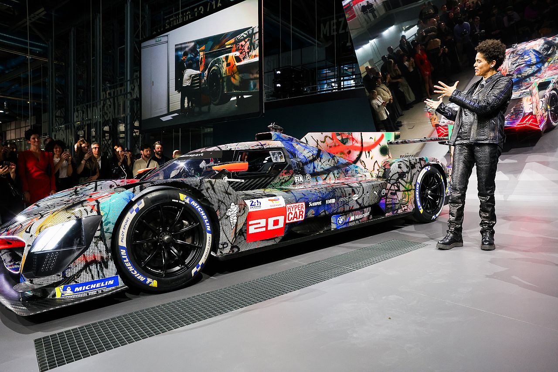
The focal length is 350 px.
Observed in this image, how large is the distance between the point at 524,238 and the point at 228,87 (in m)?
5.52

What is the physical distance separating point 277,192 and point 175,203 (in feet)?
3.00

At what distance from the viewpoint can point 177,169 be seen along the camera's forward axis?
3111 millimetres

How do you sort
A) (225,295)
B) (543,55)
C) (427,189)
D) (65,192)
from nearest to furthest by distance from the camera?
(225,295)
(65,192)
(427,189)
(543,55)

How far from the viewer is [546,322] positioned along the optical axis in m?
1.71

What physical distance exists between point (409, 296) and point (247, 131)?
10250mm

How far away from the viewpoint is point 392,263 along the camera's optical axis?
109 inches

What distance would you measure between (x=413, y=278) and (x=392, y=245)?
98cm

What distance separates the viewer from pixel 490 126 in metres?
3.00

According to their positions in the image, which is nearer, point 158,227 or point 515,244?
point 158,227

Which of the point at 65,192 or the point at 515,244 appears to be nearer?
the point at 65,192

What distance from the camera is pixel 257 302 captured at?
2.04 meters

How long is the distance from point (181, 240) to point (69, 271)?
647 mm

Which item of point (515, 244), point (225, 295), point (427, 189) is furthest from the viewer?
point (427, 189)

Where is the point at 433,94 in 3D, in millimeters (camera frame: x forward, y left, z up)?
(7844, -3443, 2046)

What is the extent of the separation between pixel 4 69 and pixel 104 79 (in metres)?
7.27

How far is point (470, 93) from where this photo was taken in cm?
316

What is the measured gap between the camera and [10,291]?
6.09 ft

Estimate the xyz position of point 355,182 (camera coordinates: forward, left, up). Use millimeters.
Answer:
(3693, -810, 41)

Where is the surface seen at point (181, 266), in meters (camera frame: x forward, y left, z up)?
(2.33, 0.65, -0.54)

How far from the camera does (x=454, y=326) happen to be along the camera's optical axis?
5.48 ft

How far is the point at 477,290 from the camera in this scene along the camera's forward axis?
213cm

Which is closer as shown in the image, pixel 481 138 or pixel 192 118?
pixel 481 138
